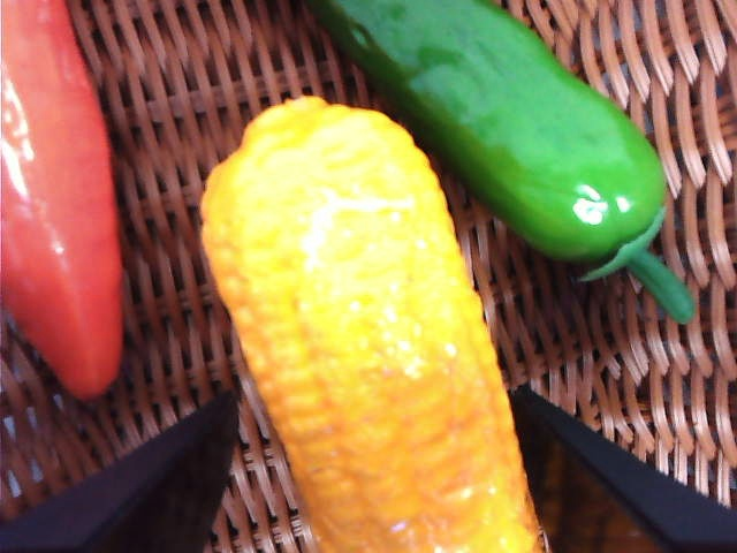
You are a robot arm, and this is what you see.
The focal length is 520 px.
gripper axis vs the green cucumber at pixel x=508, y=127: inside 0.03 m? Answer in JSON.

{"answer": false}

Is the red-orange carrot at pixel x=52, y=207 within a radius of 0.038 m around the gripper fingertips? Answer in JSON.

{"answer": false}

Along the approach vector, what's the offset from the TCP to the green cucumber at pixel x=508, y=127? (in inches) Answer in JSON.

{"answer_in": 0.2}

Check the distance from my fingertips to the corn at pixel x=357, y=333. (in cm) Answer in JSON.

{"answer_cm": 4.0}

